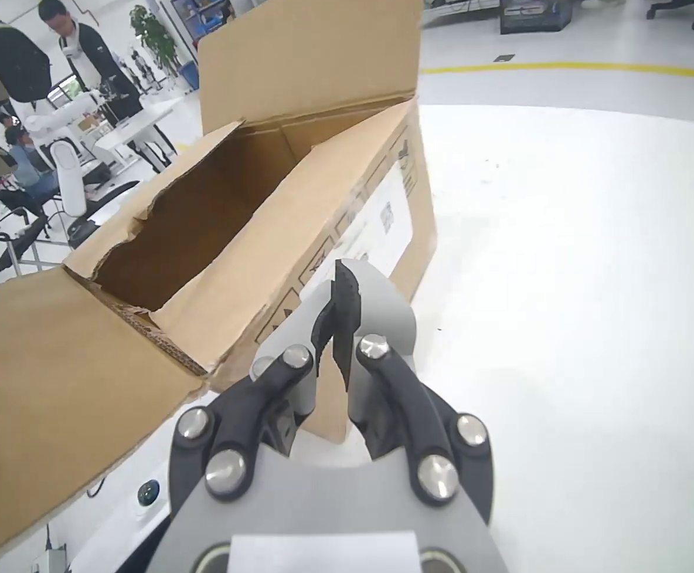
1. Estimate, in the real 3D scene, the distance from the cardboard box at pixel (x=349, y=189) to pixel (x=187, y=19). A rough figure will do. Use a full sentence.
The direct distance between the cardboard box at pixel (x=349, y=189) and pixel (x=187, y=19) works out to 6452 millimeters.
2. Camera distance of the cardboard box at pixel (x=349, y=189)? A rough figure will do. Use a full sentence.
From the lens, the cardboard box at pixel (x=349, y=189) is about 176 millimeters away.
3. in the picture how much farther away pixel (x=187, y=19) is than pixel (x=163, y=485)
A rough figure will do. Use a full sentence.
The distance from the camera to pixel (x=187, y=19) minus the distance to pixel (x=163, y=485) comes out to 3657 millimeters.
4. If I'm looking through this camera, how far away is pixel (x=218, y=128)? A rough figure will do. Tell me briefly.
The depth at pixel (x=218, y=128) is 349 millimeters.
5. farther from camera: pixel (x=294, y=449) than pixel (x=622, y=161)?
no
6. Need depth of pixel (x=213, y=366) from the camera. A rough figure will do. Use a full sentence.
Relative to the camera, pixel (x=213, y=366) sits at a depth of 131 millimeters.
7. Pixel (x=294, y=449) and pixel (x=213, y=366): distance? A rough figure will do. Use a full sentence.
A string stretched from pixel (x=294, y=449) to pixel (x=213, y=366) would measure 154 millimeters.
